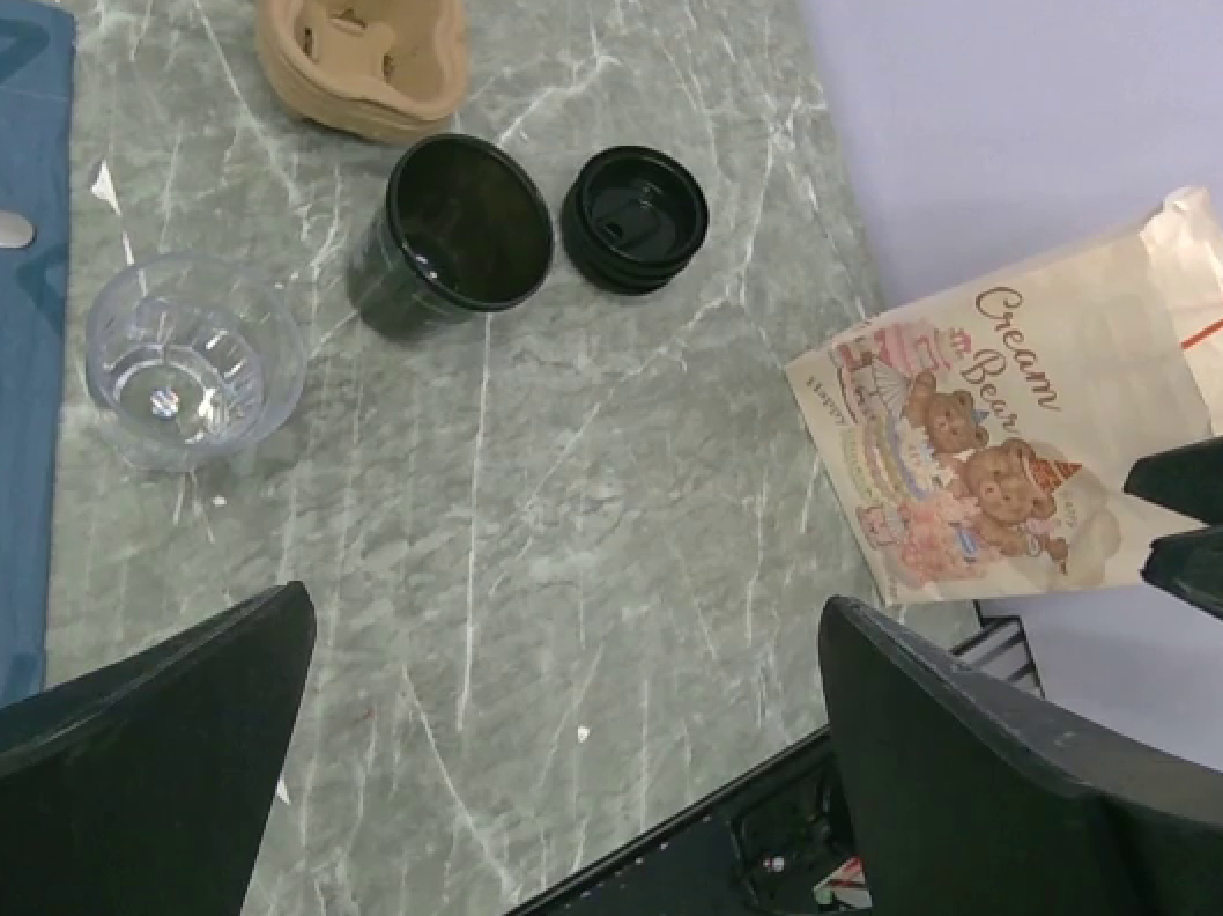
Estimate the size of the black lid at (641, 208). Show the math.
Real span ~ 9.8 cm
Edge pixels: (580, 270), (683, 167)
Apparent span = sqrt((683 - 580)**2 + (270 - 167)**2) = 146 px
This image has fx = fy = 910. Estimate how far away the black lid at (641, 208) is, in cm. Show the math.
Distance = focal length * real span / apparent span = 910 * 9.8 / 146 = 61.1 cm
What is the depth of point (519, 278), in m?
0.473
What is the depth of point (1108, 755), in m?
0.083
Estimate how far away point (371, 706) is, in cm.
47.2
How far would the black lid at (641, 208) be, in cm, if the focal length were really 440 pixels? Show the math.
Distance = focal length * real span / apparent span = 440 * 9.8 / 146 = 29.5 cm
